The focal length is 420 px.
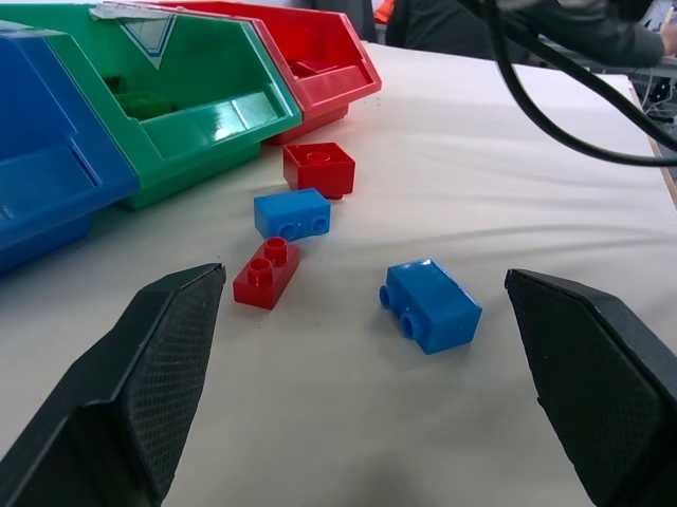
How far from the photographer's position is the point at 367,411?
12.5 centimetres

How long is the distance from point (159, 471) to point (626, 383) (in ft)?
0.241

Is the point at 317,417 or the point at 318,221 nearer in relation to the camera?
the point at 317,417

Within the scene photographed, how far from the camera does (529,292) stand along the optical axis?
3.67 inches

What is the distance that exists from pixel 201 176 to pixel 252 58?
0.084m

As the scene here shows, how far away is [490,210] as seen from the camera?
0.774ft

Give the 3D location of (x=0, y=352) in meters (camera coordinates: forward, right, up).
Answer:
(0.135, -0.111, -0.032)

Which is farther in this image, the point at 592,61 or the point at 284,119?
the point at 284,119

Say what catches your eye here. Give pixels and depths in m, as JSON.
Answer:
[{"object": "green plate", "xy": [143, 105], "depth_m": 0.278}, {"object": "green bin", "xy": [213, 117], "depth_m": 0.219}]

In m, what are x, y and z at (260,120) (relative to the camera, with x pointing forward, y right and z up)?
(0.245, -0.045, 0.079)

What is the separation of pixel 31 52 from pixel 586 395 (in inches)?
8.34

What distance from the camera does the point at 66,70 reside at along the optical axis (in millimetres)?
167

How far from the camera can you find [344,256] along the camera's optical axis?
19.3 centimetres

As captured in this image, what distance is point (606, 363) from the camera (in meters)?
0.066

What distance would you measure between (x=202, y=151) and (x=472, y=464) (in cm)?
17.7

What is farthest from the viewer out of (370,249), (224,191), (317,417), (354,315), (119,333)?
(224,191)

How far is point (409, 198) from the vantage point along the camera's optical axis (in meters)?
0.246

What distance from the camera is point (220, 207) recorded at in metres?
0.227
